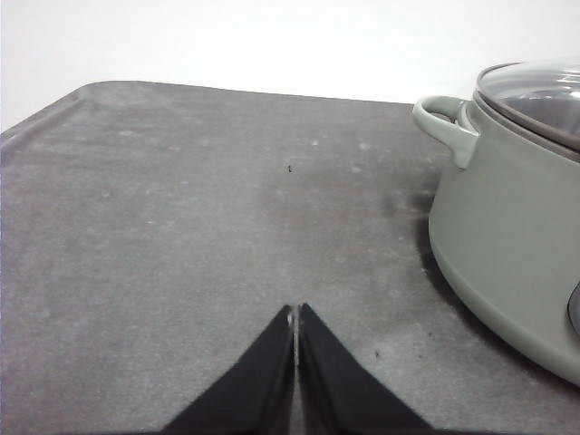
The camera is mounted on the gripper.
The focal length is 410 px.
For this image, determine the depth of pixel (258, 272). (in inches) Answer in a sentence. The camera's distance to pixel (258, 272) comes out to 12.5 inches.
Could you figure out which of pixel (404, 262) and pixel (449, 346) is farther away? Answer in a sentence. Of pixel (404, 262) and pixel (449, 346), the one with the larger depth is pixel (404, 262).
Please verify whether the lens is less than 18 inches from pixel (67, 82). No.
